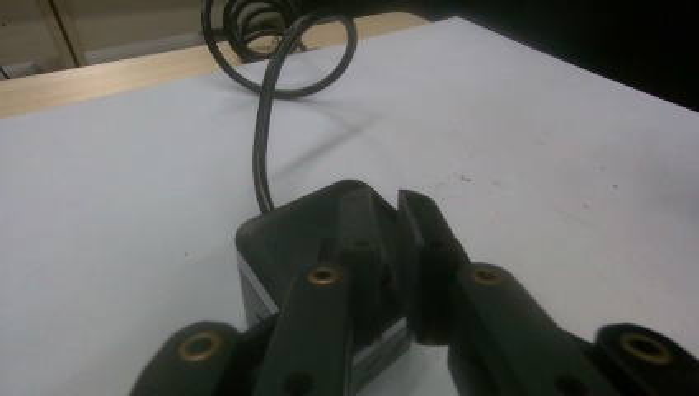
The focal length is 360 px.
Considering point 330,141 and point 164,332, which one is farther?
point 330,141

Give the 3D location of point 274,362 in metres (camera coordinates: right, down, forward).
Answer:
(-0.011, 0.024, 0.053)

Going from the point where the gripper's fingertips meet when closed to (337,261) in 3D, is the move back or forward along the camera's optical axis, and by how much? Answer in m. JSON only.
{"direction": "back", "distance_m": 0.030}

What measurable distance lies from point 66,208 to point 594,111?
45.0 cm

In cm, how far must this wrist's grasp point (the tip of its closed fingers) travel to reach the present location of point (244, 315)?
8.8

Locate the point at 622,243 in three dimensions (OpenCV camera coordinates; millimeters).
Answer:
(178, 30, 229)

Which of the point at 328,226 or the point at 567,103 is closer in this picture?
the point at 328,226

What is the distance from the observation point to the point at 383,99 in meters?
0.320

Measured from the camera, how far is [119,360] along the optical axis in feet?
0.460

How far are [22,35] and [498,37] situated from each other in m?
1.356

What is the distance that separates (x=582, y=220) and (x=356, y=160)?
6.23 inches

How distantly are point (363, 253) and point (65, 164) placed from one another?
218 millimetres

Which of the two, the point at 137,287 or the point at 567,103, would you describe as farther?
the point at 567,103

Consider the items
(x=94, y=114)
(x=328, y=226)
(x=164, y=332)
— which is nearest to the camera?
(x=328, y=226)

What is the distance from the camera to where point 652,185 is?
0.282m

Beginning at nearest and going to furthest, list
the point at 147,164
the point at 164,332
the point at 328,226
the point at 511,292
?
the point at 511,292, the point at 328,226, the point at 164,332, the point at 147,164

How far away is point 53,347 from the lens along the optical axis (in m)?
0.140

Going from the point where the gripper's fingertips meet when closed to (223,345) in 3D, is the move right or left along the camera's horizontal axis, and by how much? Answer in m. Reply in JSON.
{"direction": "left", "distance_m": 0.031}

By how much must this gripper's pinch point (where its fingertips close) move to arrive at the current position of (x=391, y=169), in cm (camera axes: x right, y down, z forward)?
(2.0, -2.6, 13.8)

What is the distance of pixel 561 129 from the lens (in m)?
0.328

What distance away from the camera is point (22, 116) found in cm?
23.6

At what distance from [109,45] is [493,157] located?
1.435 m

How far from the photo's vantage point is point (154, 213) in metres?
0.194

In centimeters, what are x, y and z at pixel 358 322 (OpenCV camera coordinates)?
(0.2, 2.8, 7.9)

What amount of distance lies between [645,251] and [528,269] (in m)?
0.091

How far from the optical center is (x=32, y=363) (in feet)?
0.444

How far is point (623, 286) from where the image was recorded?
0.203 metres
